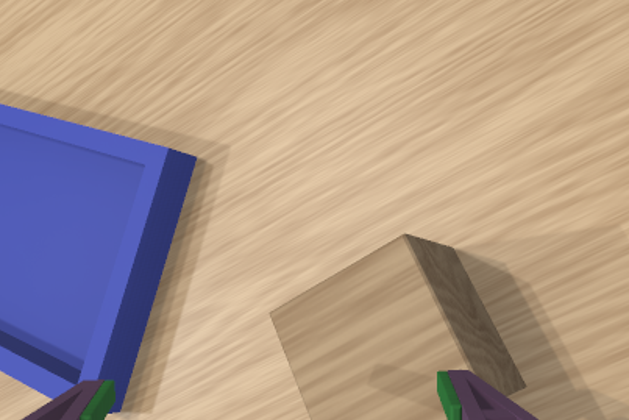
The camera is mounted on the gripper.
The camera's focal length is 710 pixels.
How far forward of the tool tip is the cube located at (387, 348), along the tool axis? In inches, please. I'd say 0.6 in.
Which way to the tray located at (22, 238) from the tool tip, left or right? Left, no doubt.
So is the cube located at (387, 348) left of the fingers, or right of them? I'm going with right.
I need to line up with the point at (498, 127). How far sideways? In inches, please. Probably 2.4 in right.
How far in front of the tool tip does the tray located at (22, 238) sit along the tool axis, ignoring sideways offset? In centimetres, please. It's 13.2 cm.
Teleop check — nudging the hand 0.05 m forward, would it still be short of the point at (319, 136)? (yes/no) Yes
